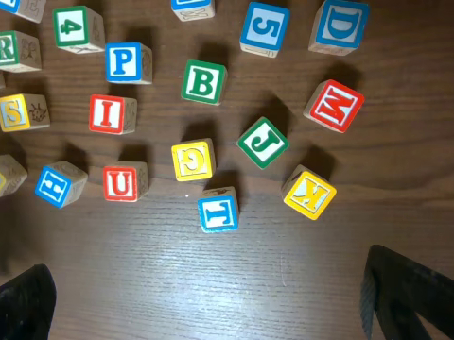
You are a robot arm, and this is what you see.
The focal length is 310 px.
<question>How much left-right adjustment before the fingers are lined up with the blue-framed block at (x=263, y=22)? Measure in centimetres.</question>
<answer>Right by 4.6 cm</answer>
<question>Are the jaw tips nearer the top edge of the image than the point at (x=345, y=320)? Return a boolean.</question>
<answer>True</answer>
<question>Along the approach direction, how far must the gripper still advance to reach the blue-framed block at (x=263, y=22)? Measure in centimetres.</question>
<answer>17.5 cm</answer>
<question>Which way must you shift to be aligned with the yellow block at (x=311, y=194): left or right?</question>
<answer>Right</answer>
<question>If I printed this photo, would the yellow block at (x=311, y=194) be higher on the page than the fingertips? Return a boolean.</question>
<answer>True</answer>
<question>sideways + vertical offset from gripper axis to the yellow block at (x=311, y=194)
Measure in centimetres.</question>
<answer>Right by 8.7 cm and down by 4.6 cm</answer>
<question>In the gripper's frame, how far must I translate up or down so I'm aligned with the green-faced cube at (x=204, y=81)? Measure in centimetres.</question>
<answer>Up by 3.4 cm</answer>
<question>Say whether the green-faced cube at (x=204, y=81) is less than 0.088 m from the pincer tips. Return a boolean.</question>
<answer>False</answer>
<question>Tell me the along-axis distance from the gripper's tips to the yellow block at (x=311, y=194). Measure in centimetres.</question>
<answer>13.8 cm</answer>
